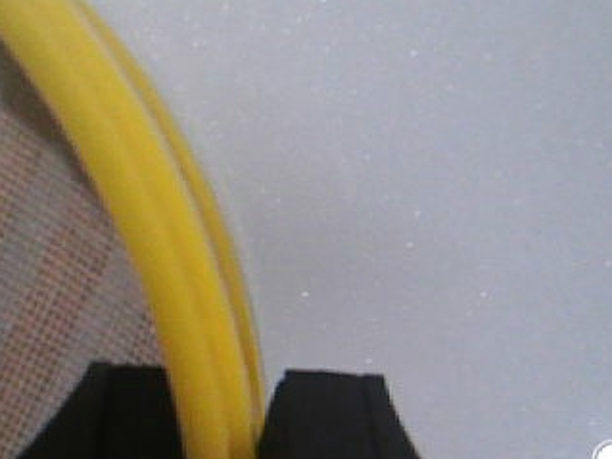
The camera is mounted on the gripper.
Question: Note to self: check how much farther the spot at <461, 338> is from the camera than the spot at <215, 262>. (Unit: millimetres)
Answer: 66

Question: What's the camera's distance to the spot at <591, 338> in millimetres?
Answer: 164

Question: How far away from the viewer does the spot at <327, 404> sit in millimetres?
Answer: 106

Question: distance camera the spot at <254, 329>
(Unit: millimetres)
Answer: 159

Question: Estimate the camera's range to the spot at <513, 436>. (Unit: millimetres)
Answer: 164

Question: Give the depth of the spot at <530, 231> relative to the camera. (Unit: millimetres)
Answer: 163

